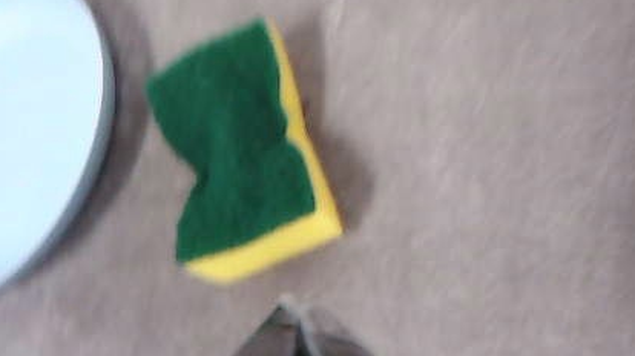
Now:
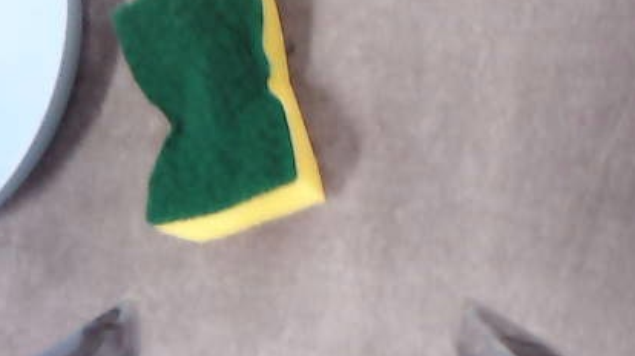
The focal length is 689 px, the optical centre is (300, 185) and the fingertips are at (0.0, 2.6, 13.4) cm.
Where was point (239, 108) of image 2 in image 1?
[260, 152]
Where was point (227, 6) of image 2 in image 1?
[247, 68]
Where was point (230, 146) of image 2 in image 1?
[253, 185]
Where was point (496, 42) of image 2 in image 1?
[492, 85]
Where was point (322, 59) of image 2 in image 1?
[335, 112]
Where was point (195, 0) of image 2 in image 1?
[219, 64]
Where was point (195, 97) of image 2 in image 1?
[220, 147]
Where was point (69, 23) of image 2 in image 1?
[104, 96]
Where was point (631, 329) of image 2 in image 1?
out of view
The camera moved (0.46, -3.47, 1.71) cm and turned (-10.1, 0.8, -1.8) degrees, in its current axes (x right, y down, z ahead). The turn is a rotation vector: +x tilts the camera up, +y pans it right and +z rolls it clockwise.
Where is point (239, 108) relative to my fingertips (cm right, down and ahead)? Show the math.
Match in image 1: (260, 152)
Lens distortion: small
With the camera's turn undone = (260, 152) rotated by (10.1, -0.8, 1.8) degrees = (252, 26)
Shift in y = 26 − 108 = -82 px
Pixels from centre = 26 − 185 = -159 px
Depth = (focal length × move down − pixels from centre × move ahead) ÷ shift = (689 × (-3.47) − (-159) × 1.71) ÷ (-82) = (-2390.83 − (-271.89)) ÷ (-82) = -2118.94 ÷ (-82) = 25.8 cm
Right of the camera = (x − centre x) × depth ÷ focal length = (239 − 300) × 25.8 ÷ 689 = -2.3 cm
Down from the camera = (y − centre y) × depth ÷ focal length = (108 − 185) × 25.8 ÷ 689 = -2.9 cm
Offset = (right, down, depth) − fingertips = (-2.3, -2.9, 25.8) − (0.0, 2.6, 13.4) = (-2.3, -5.5, 12.4) cm
Between the fingers? no
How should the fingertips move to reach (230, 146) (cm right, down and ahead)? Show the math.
Match in image 1: (253, 185)
Lens distortion: small
With the camera's turn undone = (253, 185) rotated by (10.1, -0.8, 1.8) degrees = (244, 61)
Shift in y = 61 − 146 = -85 px
Pixels from centre = 61 − 185 = -124 px
Depth = (focal length × move down − pixels from centre × move ahead) ÷ shift = (689 × (-3.47) − (-124) × 1.71) ÷ (-85) = (-2390.83 − (-212.04)) ÷ (-85) = -2178.79 ÷ (-85) = 25.6 cm
Right of the camera = (x − centre x) × depth ÷ focal length = (230 − 300) × 25.6 ÷ 689 = -2.6 cm
Down from the camera = (y − centre y) × depth ÷ focal length = (146 − 185) × 25.6 ÷ 689 = -1.4 cm
Offset = (right, down, depth) − fingertips = (-2.6, -1.4, 25.6) − (0.0, 2.6, 13.4) = (-2.6, -4.0, 12.2) cm
Between the fingers? no
